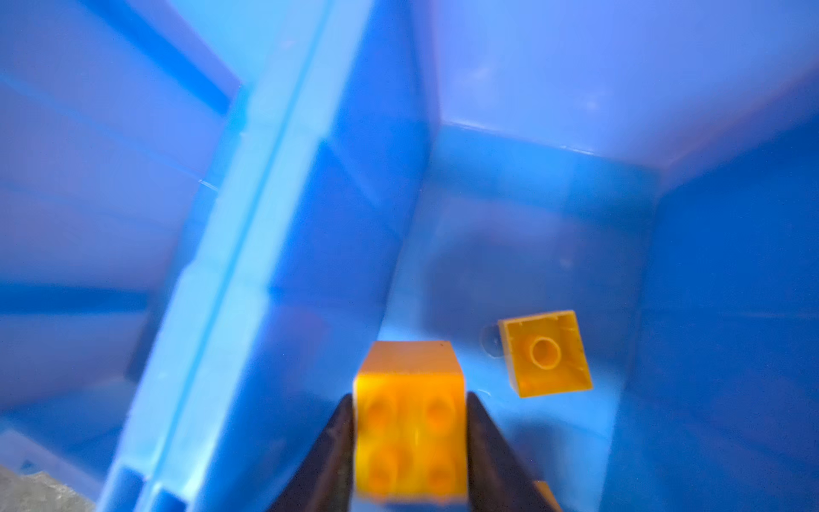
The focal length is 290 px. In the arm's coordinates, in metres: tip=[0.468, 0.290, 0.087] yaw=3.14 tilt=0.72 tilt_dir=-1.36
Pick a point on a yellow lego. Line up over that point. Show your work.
Yellow lego: pixel (547, 365)
Going straight down, the gripper lands at: (401, 412)
Gap right in the image ≈ 0.058 m
Gap up in the image ≈ 0.010 m
Image right, in the arm's axes = (cos(yaw), sin(yaw)) = (cos(3.14), sin(3.14)) = (-1.000, 0.002)
Image up, in the arm's axes = (-sin(yaw), cos(yaw)) = (-0.002, -1.000)
Move = gap right × image right + gap up × image up = 0.058 × (-1.000, 0.002) + 0.010 × (-0.002, -1.000) = (-0.058, -0.010) m
Goal = tip + move = (0.468, 0.290) + (-0.058, -0.010) = (0.410, 0.280) m
Length of the move = √((-0.058)² + (-0.010)²) = 0.059 m
Lined up already (within 0.02 m)? 0.059 ≥ 0.02, so no
